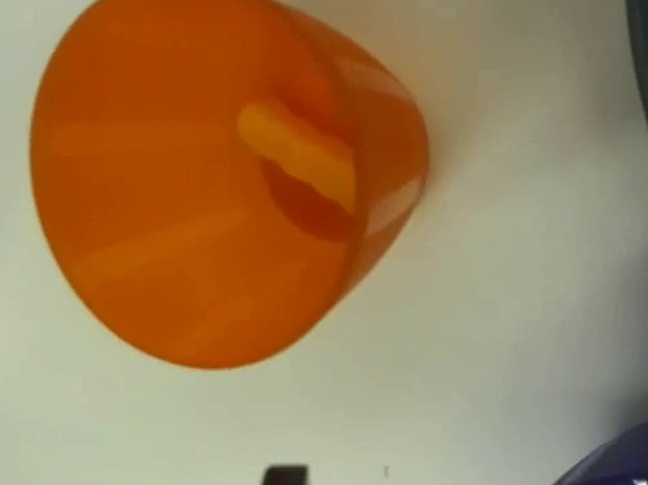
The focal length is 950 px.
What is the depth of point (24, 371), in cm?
32.9
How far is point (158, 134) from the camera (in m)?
0.233
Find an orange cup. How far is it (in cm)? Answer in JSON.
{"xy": [204, 178], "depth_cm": 25.1}
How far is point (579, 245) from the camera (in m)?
0.246
